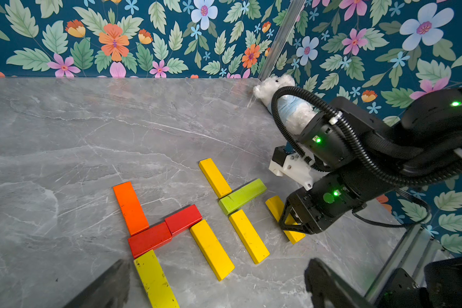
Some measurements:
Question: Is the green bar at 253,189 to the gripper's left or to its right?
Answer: right

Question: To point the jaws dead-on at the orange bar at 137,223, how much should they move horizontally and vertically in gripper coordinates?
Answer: 13.5 centimeters left; 12.3 centimeters down

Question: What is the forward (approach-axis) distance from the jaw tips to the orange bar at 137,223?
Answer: 15.8 centimeters

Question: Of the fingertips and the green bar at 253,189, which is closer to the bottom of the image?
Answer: the fingertips

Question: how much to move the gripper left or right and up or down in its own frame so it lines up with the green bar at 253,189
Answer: 7.0 centimeters right; 14.4 centimeters down

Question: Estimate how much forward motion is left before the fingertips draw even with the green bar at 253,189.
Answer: 27.7 centimeters

